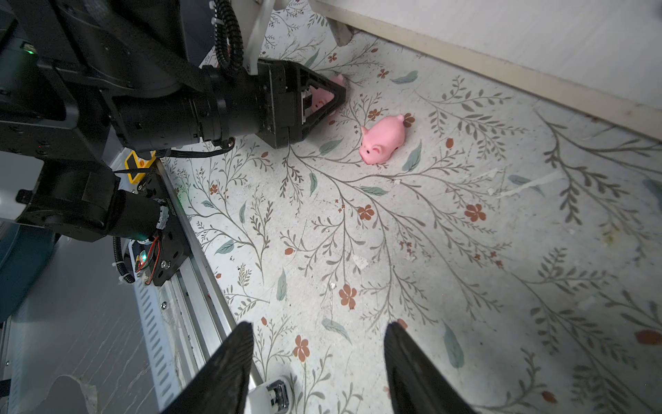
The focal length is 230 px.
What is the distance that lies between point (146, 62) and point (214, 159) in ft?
0.777

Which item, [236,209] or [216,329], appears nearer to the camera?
[216,329]

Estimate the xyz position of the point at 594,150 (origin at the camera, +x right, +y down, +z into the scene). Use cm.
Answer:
(19.1, -3.3, 16.1)

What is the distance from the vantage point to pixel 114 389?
1.016 ft

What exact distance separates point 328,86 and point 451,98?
119 mm

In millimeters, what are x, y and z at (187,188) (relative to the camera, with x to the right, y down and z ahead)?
(-212, -20, 375)

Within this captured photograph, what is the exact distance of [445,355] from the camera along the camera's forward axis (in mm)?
165

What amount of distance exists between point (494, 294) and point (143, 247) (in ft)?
1.501

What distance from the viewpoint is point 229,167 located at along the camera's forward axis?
0.341 metres

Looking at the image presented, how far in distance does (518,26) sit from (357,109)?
146mm

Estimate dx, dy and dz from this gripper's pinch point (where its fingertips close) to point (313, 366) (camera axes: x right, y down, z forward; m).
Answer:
(-0.004, 0.086, 0.110)

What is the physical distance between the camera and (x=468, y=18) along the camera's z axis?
162mm

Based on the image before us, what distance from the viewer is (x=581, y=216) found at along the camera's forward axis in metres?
0.154

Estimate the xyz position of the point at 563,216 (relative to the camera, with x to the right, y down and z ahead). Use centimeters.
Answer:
(16.7, 1.0, 15.8)

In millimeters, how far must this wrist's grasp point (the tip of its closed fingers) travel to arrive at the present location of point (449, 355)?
127

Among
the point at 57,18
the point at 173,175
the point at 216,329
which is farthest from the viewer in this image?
the point at 173,175

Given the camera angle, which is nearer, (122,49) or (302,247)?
(122,49)

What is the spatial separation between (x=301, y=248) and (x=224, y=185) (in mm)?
160

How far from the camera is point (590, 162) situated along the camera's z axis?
16.0 cm

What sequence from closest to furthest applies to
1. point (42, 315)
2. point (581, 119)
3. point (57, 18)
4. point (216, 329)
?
point (57, 18) → point (581, 119) → point (216, 329) → point (42, 315)

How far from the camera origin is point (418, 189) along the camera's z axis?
20.8 cm

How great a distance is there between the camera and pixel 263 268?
260 mm

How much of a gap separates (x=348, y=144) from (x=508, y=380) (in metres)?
0.218

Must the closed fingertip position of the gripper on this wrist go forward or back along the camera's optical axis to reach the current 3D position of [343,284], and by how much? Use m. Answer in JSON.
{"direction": "forward", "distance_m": 0.119}

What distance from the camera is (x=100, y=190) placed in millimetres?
286

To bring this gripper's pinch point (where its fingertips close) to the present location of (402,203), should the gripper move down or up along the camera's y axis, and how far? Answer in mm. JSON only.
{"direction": "up", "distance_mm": 49}

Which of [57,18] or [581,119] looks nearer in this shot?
[57,18]
